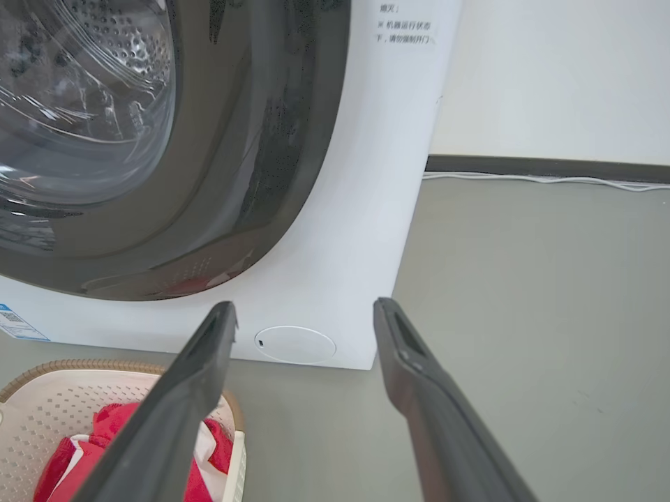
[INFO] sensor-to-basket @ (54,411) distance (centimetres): 38
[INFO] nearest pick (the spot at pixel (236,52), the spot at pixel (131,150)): spot at pixel (236,52)
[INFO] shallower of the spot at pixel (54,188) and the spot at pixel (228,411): spot at pixel (54,188)
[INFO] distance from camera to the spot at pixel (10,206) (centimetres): 28
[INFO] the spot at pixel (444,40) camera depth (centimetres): 17
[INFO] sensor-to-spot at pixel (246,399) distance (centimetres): 49
